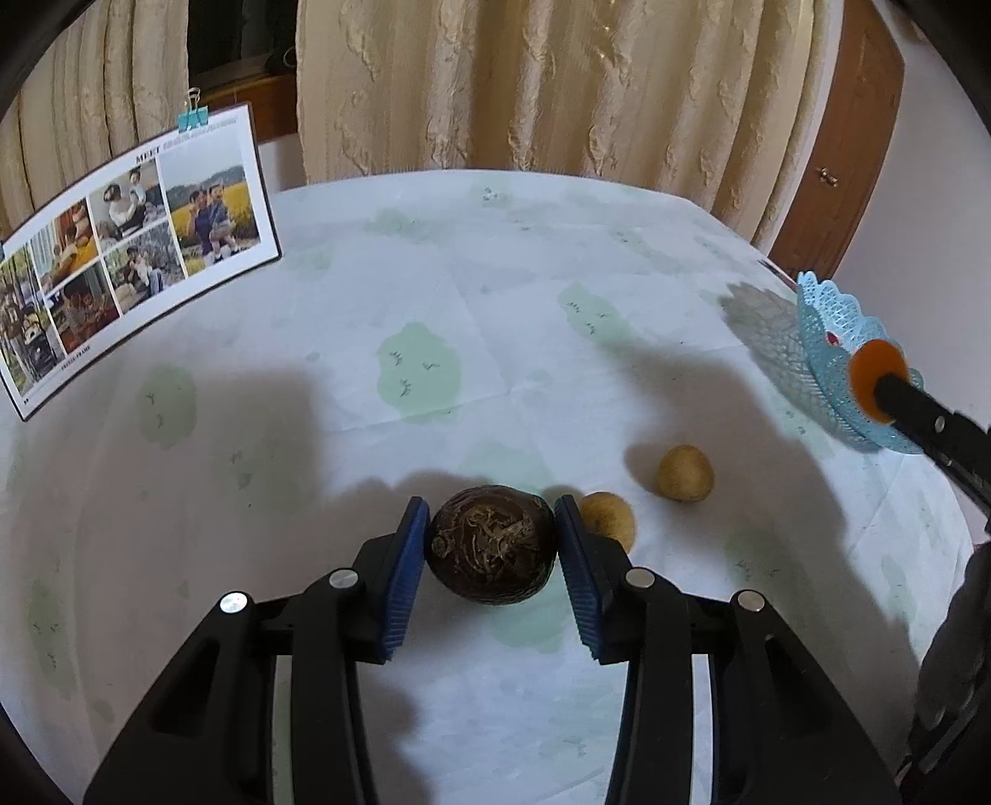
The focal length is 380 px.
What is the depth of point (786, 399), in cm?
21.6
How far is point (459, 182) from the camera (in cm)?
35.2
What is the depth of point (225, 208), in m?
0.208
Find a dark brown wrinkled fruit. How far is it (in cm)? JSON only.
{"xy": [493, 551], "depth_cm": 10.2}
